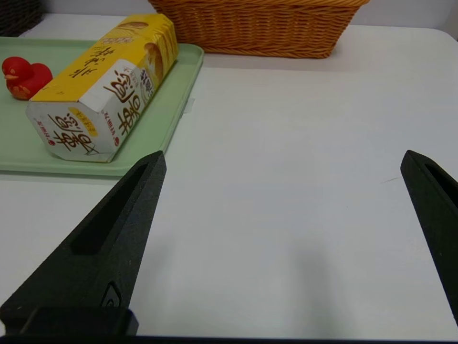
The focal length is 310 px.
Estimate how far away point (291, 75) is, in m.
0.406
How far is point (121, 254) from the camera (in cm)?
7.9
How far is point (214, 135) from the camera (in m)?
0.307
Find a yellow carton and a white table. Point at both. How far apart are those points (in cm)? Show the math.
Yellow carton: at (100, 90), depth ≈ 24.5 cm
White table: at (306, 191), depth ≈ 25.5 cm
Offset in the image plane ≈ 18.3 cm
Depth offset = 25.5 - 24.5 = 1.0 cm
Straight-line distance = sqrt(offset in the image plane^2 + depth offset^2) = sqrt(18.3^2 + 1.0^2) = 18.3 cm
